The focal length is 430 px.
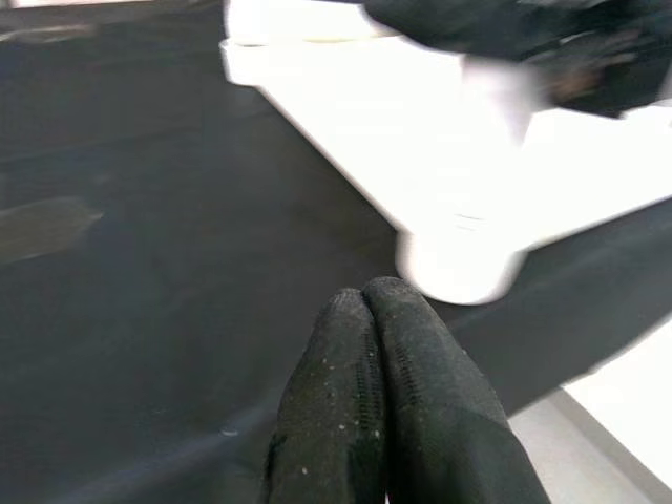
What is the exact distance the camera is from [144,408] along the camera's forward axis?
0.188 metres

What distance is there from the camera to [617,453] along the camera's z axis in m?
0.754

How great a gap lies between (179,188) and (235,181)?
0.039 meters

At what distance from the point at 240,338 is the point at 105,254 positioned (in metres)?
0.103

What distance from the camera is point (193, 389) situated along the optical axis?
19.4 centimetres

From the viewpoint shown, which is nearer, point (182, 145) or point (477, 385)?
point (477, 385)

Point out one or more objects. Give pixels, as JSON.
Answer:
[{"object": "leg", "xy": [456, 261]}, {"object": "white tabletop", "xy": [347, 117]}]

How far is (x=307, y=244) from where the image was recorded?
0.861ft

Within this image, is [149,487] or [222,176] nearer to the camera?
[149,487]

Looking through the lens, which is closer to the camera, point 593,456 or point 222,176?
point 222,176

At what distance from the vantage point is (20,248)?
250 millimetres

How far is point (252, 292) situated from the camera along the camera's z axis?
0.232 metres

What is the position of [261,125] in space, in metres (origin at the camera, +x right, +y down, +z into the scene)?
(-0.065, -0.111, 0.369)

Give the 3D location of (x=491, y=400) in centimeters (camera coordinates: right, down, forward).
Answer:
(2.3, 2.2, 6.3)

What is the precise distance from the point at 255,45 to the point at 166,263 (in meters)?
0.273

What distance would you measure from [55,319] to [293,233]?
135 millimetres

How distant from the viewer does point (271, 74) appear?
397 millimetres

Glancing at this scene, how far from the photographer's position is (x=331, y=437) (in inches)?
2.23
